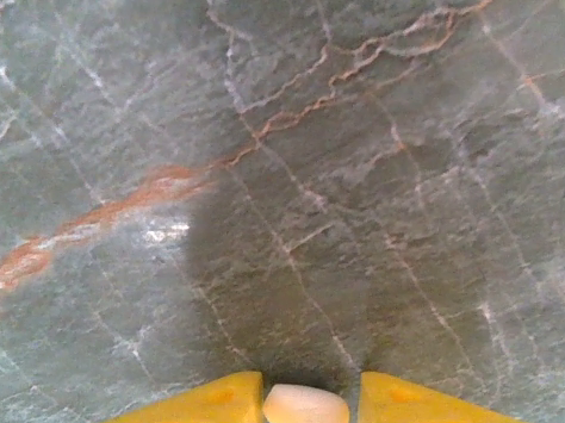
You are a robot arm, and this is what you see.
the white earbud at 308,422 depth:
8.6 cm
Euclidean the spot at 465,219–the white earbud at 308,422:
4.7 cm
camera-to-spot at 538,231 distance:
7.0 cm
